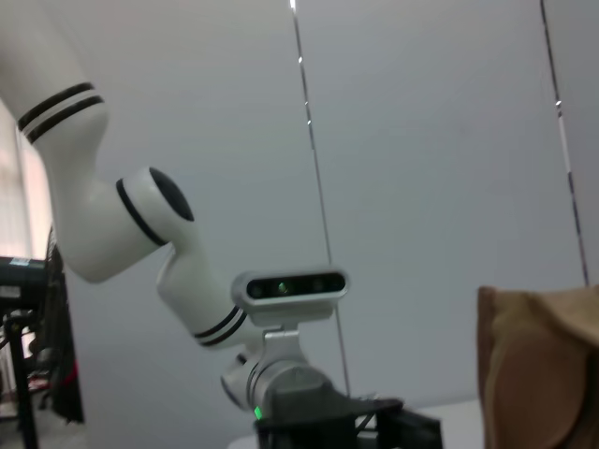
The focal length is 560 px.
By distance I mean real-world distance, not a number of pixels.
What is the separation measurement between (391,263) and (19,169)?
2900 millimetres

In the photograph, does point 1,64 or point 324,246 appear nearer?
point 1,64

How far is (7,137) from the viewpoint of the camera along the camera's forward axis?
316.8 centimetres

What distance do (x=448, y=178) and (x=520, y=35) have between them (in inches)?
10.40

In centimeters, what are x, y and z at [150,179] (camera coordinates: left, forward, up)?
(13.1, 47.9, 3.9)

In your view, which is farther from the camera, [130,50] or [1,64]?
[130,50]

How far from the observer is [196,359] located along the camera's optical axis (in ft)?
2.782

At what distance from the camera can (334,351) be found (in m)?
0.864

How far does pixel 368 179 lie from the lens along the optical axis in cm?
88.4

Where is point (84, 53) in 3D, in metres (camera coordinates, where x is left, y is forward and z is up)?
(0.329, 0.852, 0.257)

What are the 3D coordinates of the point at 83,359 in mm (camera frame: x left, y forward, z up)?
(326, 840, -197)

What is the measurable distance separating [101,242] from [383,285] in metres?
0.506

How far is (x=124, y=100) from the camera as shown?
85.5 cm

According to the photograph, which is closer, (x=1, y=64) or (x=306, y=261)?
(x=1, y=64)

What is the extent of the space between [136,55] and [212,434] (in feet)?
1.896

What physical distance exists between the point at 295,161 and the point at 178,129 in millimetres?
183

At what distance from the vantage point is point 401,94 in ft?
2.945

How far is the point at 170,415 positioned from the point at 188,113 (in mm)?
453

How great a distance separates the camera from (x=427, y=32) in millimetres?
909

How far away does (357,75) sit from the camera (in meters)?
0.893

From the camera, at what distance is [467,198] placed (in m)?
0.896
